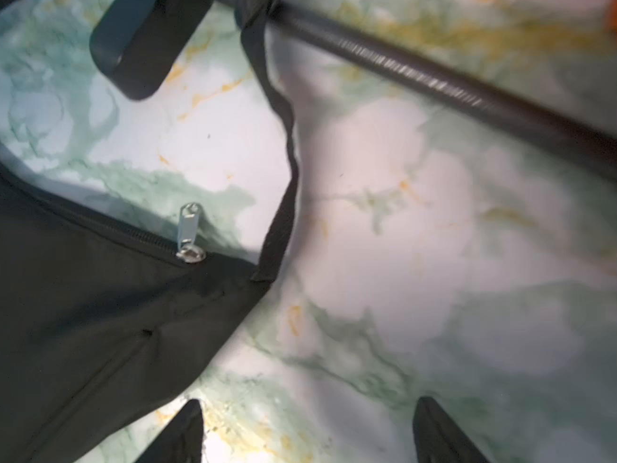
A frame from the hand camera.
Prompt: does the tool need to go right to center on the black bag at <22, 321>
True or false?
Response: false

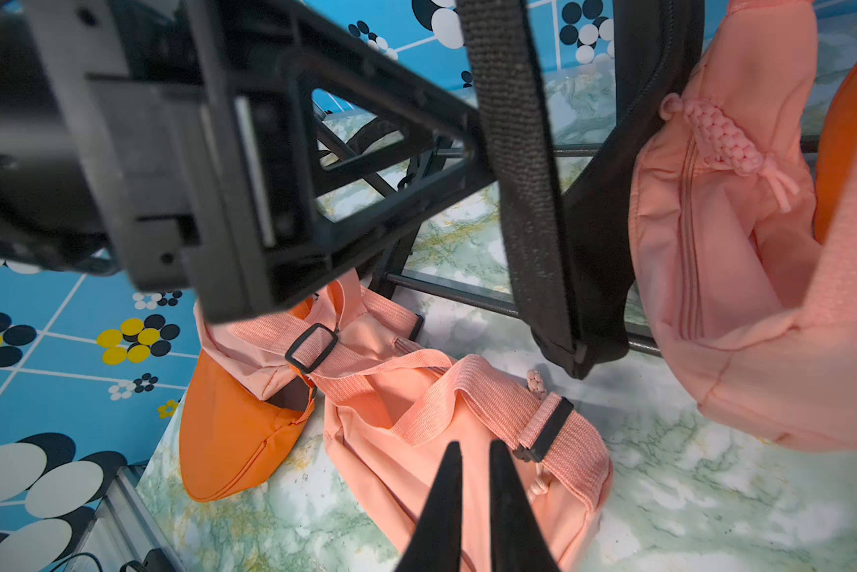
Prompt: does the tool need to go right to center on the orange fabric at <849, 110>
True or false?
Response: true

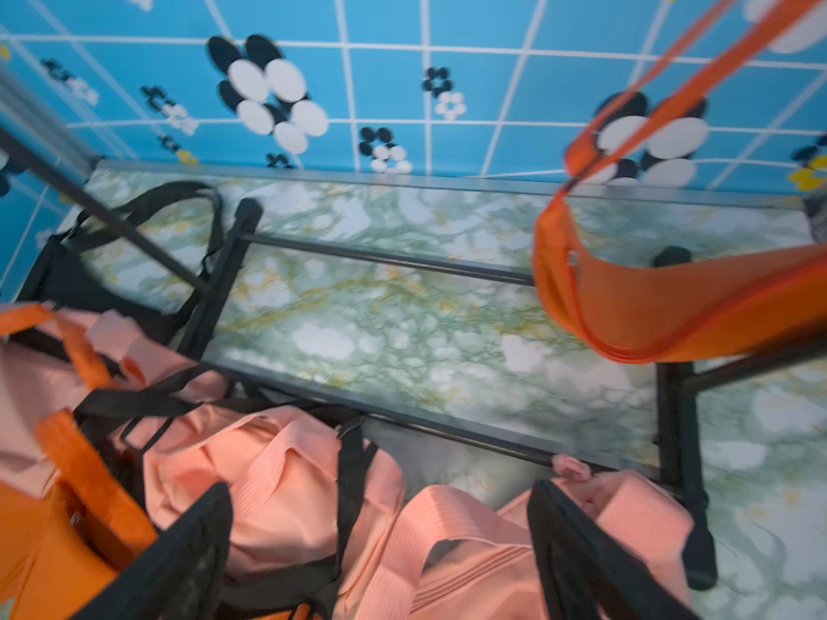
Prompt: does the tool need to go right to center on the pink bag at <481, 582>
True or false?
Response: true

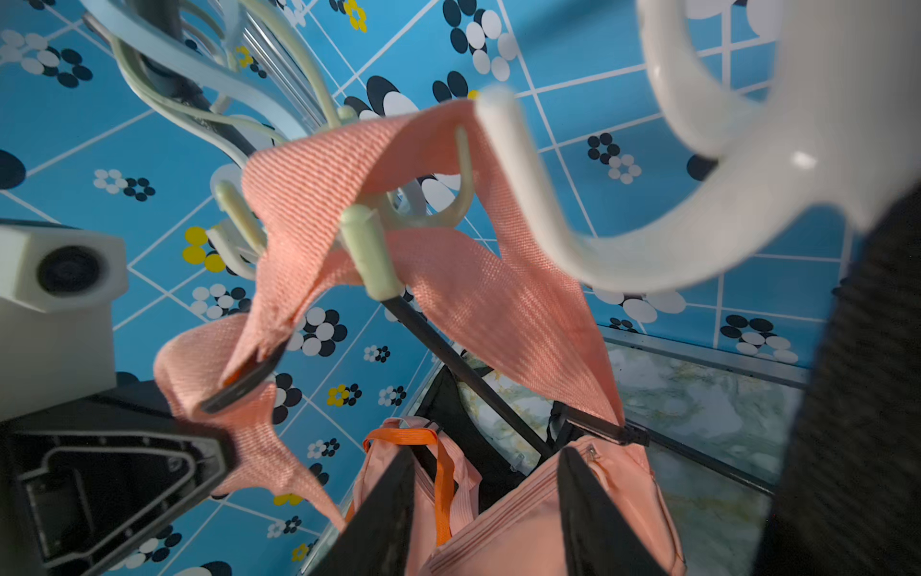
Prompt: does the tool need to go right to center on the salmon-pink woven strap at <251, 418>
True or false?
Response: false

